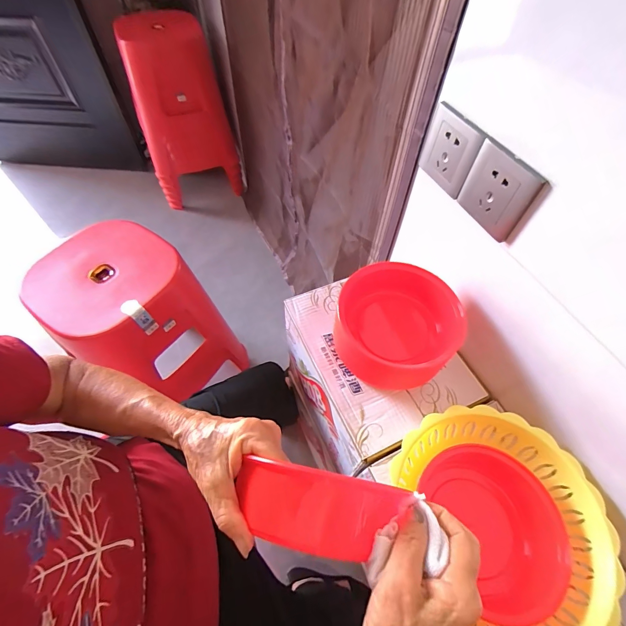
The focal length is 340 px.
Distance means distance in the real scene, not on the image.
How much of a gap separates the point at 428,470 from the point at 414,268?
0.277m

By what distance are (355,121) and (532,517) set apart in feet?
2.166

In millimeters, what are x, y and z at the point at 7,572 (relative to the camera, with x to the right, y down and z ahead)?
(-187, 159, 207)

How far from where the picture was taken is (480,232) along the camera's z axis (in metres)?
0.615

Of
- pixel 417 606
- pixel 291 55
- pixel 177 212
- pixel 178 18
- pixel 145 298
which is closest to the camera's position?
pixel 417 606

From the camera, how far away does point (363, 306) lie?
21.52 inches

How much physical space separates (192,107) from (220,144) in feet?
0.571

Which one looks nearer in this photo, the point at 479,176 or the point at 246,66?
the point at 479,176

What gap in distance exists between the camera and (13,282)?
5.992 ft

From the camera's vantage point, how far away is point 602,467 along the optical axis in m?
0.402

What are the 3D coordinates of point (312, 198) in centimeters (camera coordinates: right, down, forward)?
(-0.1, -32.7, 96.8)

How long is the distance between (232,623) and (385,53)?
89.0 centimetres

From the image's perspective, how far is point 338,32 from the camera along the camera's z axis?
1.823 feet

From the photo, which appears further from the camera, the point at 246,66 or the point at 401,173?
the point at 246,66

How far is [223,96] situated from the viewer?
4.439ft

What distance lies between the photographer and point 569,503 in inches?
16.17

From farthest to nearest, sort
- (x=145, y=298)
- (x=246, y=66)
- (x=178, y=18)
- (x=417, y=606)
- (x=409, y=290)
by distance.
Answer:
(x=178, y=18) → (x=246, y=66) → (x=145, y=298) → (x=409, y=290) → (x=417, y=606)

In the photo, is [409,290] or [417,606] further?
[409,290]

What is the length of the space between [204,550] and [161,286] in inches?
18.71

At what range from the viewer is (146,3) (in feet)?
4.412

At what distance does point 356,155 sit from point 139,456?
0.628 m

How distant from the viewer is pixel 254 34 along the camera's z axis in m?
0.996

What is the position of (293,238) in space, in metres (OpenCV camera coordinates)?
(-0.078, -0.290, 1.319)
